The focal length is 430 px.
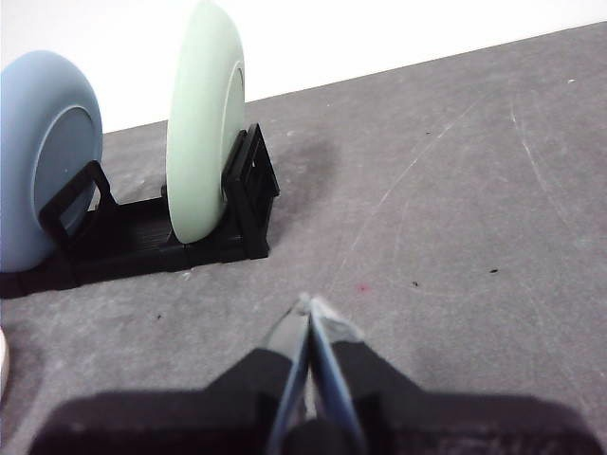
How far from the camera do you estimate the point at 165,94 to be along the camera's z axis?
768 millimetres

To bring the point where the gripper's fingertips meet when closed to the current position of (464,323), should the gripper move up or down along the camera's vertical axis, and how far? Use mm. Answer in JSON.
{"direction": "down", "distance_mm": 34}

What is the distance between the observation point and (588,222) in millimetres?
310

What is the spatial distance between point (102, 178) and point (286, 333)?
41.6 centimetres

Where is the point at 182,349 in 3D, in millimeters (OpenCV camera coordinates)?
(-90, 86, 300)

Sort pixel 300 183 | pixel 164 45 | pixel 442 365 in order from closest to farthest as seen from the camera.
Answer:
pixel 442 365
pixel 300 183
pixel 164 45

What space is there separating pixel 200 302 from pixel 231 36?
207mm

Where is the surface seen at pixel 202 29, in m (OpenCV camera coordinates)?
(-0.073, -0.132, 0.289)

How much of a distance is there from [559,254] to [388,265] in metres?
0.115

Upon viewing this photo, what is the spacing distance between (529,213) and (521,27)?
1.617ft

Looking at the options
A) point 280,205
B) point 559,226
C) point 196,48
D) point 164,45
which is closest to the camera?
point 196,48

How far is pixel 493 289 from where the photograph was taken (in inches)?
11.01

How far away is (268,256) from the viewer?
0.369 metres

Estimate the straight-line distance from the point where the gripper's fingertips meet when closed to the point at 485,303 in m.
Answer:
0.178

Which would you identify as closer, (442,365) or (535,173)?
(442,365)

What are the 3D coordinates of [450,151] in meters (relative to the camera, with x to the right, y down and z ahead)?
(0.145, -0.078, 0.444)

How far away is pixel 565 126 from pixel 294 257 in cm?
30.4

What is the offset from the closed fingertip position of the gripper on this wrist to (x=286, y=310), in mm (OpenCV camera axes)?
(-17, 35, 175)

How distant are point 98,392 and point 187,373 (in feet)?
0.202

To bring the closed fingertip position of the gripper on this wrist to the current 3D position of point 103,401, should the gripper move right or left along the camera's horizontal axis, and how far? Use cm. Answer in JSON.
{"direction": "left", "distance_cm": 2.7}

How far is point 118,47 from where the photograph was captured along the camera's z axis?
724 millimetres

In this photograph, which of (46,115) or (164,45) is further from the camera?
(164,45)

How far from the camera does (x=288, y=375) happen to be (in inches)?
3.35

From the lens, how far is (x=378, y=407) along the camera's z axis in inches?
2.33

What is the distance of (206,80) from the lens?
281 mm

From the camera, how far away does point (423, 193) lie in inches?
15.43

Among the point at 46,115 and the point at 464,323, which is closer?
the point at 464,323
